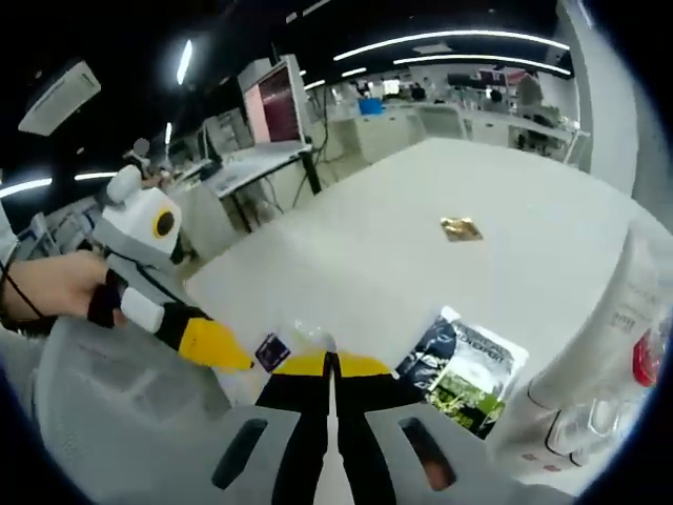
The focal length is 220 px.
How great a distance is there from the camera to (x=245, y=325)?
0.28 meters

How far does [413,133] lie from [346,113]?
47.76 inches

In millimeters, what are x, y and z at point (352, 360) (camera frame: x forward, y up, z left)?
(96, -49, -9)

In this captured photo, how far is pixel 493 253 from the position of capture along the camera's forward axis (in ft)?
0.90

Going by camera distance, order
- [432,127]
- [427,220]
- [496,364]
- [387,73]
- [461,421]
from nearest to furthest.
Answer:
[461,421], [496,364], [427,220], [432,127], [387,73]

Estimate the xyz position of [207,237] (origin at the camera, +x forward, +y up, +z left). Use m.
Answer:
(1.682, 0.144, 1.061)

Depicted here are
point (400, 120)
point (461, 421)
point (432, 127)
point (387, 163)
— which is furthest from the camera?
point (400, 120)

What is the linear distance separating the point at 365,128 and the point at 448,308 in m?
2.77

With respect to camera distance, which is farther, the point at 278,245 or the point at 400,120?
the point at 400,120

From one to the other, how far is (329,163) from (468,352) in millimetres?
3536

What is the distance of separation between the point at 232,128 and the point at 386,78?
355.8 centimetres

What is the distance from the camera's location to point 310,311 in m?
0.28

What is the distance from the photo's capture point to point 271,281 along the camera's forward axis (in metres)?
0.35

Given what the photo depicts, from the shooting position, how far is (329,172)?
3.04 meters

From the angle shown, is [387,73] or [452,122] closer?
[452,122]

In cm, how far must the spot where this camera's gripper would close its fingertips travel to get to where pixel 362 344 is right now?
10.9

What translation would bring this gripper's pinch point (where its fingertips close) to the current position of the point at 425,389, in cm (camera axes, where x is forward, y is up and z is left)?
(3.6, -6.9, -7.3)

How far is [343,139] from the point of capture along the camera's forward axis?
3.17 m

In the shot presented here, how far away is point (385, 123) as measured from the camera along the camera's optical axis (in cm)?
220.4

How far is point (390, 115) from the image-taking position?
2205mm

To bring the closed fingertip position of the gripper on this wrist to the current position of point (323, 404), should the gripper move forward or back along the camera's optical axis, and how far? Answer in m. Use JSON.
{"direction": "back", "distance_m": 0.064}

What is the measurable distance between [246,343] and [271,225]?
12.35 inches

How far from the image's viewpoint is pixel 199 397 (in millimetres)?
198

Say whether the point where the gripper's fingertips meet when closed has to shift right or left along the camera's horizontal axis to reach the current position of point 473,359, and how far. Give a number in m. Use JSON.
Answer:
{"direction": "right", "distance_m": 0.127}

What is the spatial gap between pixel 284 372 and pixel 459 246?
0.32 meters

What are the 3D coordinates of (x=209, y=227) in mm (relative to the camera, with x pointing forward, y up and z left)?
(1657, 221, 1026)

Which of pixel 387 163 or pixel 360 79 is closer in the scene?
pixel 387 163
